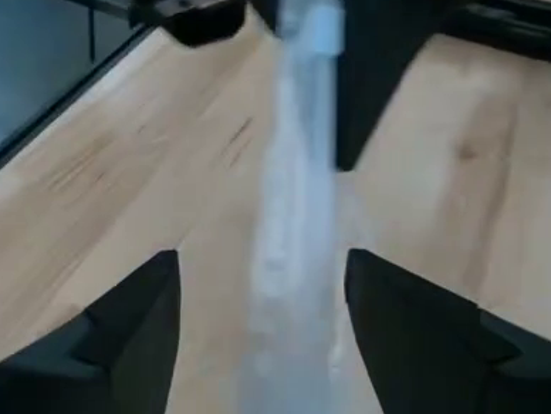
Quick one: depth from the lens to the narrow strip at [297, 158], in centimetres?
13.2 centimetres.
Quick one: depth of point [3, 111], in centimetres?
144.6 centimetres.
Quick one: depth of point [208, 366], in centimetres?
23.5 centimetres.
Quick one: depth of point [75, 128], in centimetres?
32.9 centimetres.
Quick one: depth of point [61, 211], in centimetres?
28.3 centimetres.
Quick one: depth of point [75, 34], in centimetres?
173.9 centimetres.
